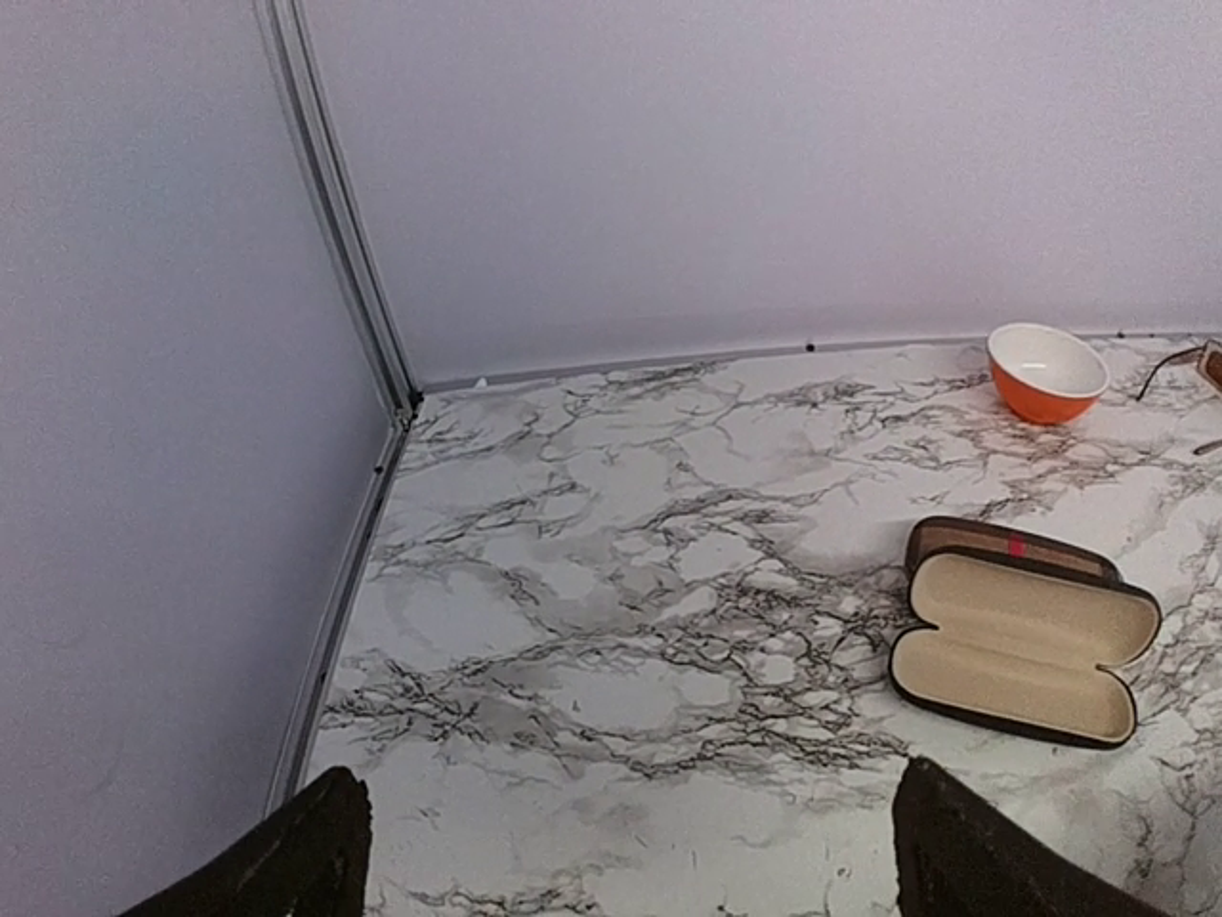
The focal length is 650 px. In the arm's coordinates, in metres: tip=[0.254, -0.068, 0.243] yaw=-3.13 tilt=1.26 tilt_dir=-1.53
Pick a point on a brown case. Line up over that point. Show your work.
Brown case: pixel (1020, 639)
Where the gripper would land: below the image
Offset right in the image ≈ 0.214 m
Offset up in the image ≈ 0.141 m
Image right, in the arm's axes = (cos(yaw), sin(yaw)) = (cos(-3.13), sin(-3.13)) = (-1.000, -0.012)
Image up, in the arm's axes = (-sin(yaw), cos(yaw)) = (0.012, -1.000)
Move = offset right × image right + offset up × image up = 0.214 × (-1.000, -0.012) + 0.141 × (0.012, -1.000) = (-0.212, -0.144) m
New position = tip + move = (0.254, -0.068) + (-0.212, -0.144) = (0.042, -0.212) m
Length of the move = √((-0.212)² + (-0.144)²) = 0.256 m
Already lined up (within 0.02 m)? 0.256 ≥ 0.02, so no
